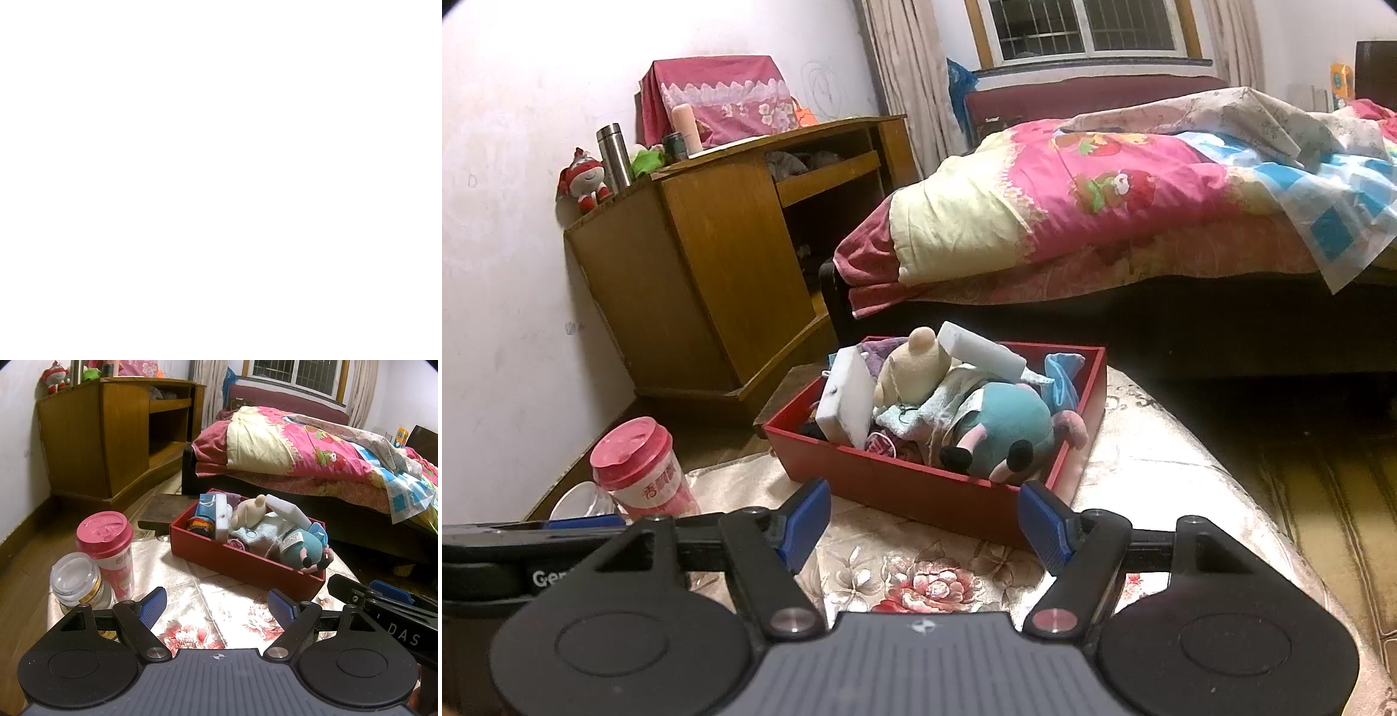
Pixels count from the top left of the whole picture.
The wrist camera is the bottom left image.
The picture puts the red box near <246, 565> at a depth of 340 mm.
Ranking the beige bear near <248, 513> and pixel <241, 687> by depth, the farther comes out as the beige bear near <248, 513>.
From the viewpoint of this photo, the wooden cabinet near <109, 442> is 631 mm away.
